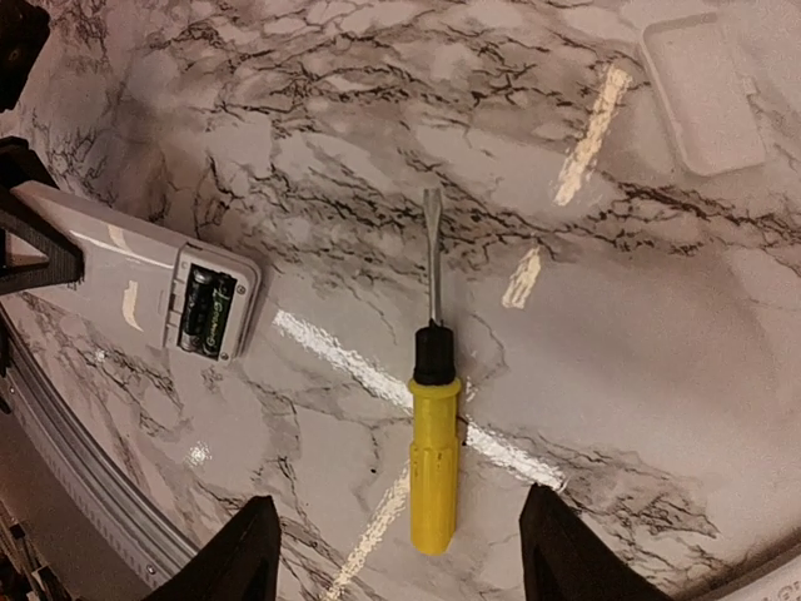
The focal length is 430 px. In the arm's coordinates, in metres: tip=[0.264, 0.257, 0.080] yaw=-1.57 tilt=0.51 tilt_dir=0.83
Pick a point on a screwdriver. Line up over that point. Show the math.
Screwdriver: pixel (434, 387)
Spot straight below the gripper: (469, 408)
Gap right in the image ~ -0.009 m
Gap up in the image ~ 0.013 m
Image right, in the arm's axes = (cos(yaw), sin(yaw)) = (cos(-1.57), sin(-1.57)) = (0.001, -1.000)
Image up, in the arm's axes = (-sin(yaw), cos(yaw)) = (1.000, 0.001)
Move = gap right * image right + gap up * image up = -0.009 * (0.001, -1.000) + 0.013 * (1.000, 0.001) = (0.013, 0.009) m
Target = tip + move = (0.264, 0.257) + (0.013, 0.009) = (0.277, 0.266) m
Distance to move = sqrt(0.013**2 + 0.009**2) = 0.016 m
Lined up before moving (within 0.02 m)? 0.016 < 0.02, so yes
